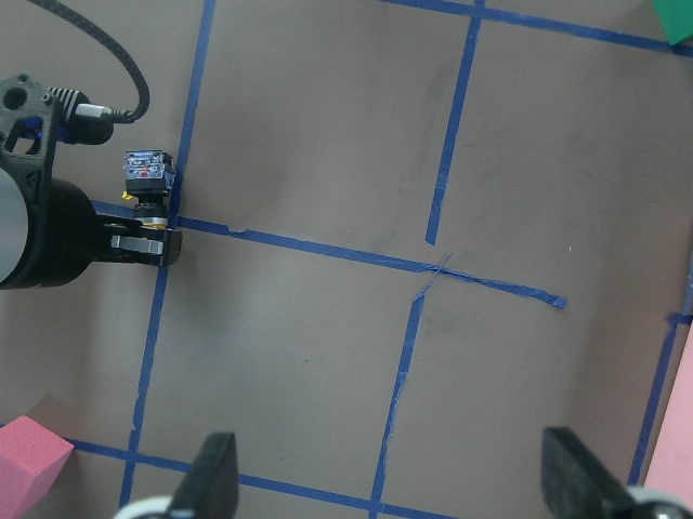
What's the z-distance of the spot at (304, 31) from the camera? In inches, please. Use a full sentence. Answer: The estimated depth of the spot at (304, 31) from the camera is 18.1 in.
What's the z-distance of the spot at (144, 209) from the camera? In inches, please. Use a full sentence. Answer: The estimated depth of the spot at (144, 209) from the camera is 17.7 in.
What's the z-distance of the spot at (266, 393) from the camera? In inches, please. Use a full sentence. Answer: The estimated depth of the spot at (266, 393) from the camera is 19.0 in.
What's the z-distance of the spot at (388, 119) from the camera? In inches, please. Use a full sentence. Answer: The estimated depth of the spot at (388, 119) from the camera is 18.2 in.
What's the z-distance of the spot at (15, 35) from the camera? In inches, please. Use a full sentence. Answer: The estimated depth of the spot at (15, 35) from the camera is 18.5 in.
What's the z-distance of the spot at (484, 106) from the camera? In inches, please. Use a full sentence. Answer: The estimated depth of the spot at (484, 106) from the camera is 18.1 in.
